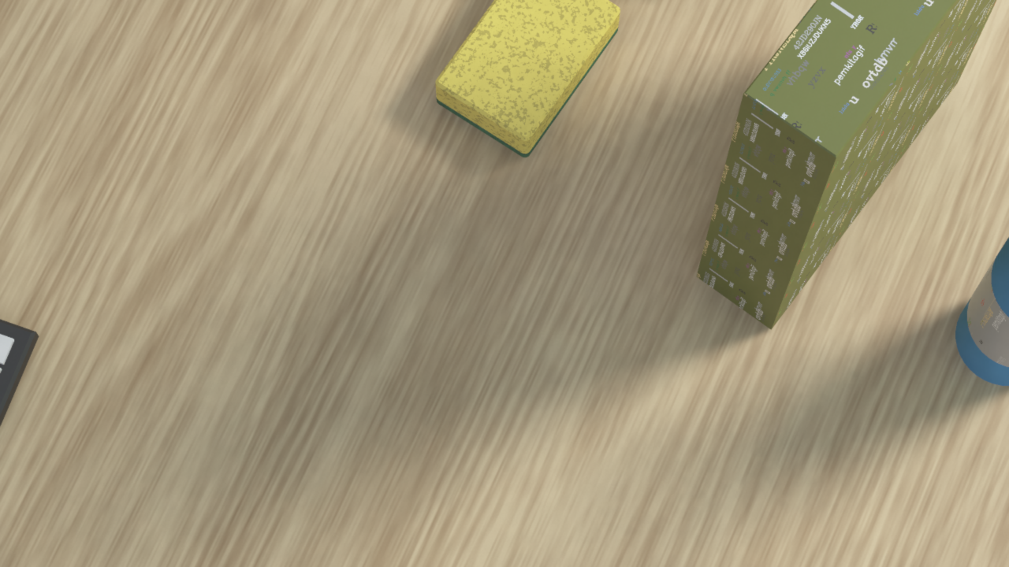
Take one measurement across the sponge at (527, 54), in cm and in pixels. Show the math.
Real span: about 7.2 cm
Opposite edges: (479, 20), (575, 88)
Apparent span = sqrt((575 - 479)^2 + (88 - 20)^2) = 118 px
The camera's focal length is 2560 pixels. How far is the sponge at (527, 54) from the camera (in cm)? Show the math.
Distance = focal length * real span / apparent span = 2560 * 7.2 / 118 = 156.2 cm
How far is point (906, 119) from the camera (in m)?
1.430
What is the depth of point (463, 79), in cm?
153.7
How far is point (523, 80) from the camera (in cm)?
153.7
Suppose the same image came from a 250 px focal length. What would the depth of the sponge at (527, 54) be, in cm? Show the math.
Distance = focal length * real span / apparent span = 250 * 7.2 / 118 = 15.3 cm
